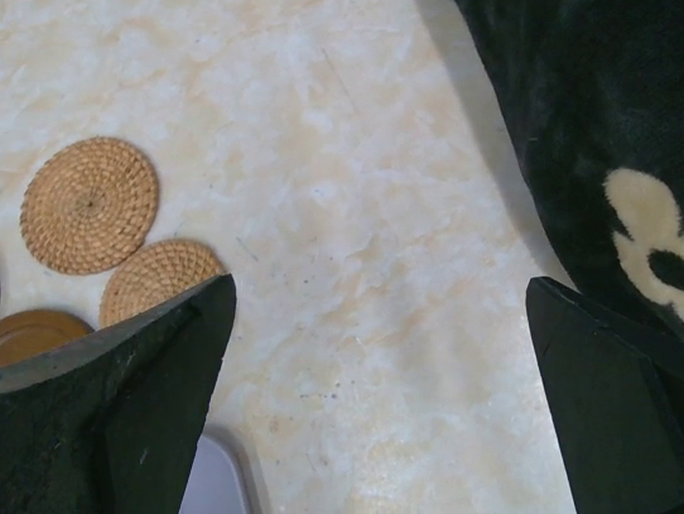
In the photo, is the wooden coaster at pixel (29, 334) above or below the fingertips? Below
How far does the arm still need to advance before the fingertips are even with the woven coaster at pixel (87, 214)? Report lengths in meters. Approx. 0.157 m
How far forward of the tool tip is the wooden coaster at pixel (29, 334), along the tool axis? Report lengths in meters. Approx. 0.077 m
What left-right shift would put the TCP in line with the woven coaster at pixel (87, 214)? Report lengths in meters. Left 0.224 m
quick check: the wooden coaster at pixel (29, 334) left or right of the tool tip Left
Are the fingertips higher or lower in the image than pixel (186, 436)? Higher
